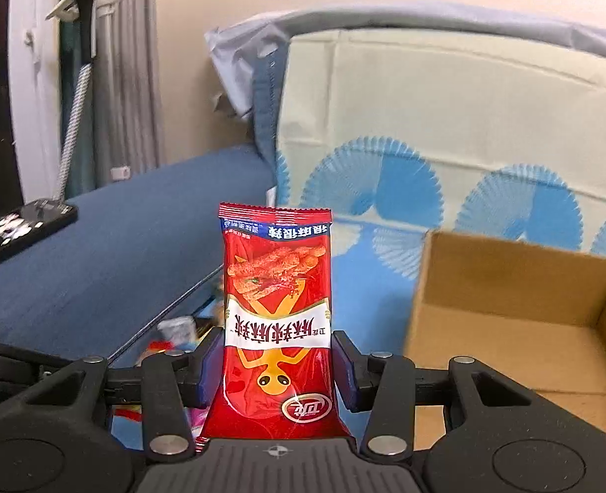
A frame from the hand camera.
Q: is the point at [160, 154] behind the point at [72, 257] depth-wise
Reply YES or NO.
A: YES
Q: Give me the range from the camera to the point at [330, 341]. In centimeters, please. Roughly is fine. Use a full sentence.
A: The depth at the point at [330, 341] is 13 cm.
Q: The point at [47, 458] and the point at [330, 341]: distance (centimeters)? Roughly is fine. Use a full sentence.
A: The point at [330, 341] lies at a distance from the point at [47, 458] of about 10 cm.
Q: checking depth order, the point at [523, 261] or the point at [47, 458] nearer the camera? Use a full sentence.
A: In the comparison between the point at [523, 261] and the point at [47, 458], the closer to the camera is the point at [47, 458].
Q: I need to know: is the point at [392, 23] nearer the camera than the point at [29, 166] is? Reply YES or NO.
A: YES
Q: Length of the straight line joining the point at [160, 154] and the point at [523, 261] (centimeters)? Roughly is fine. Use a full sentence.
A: Measured in 3D, the distance from the point at [160, 154] to the point at [523, 261] is 99 cm.
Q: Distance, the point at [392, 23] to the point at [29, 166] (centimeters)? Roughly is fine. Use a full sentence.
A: A straight line from the point at [392, 23] to the point at [29, 166] would be 102 cm long.
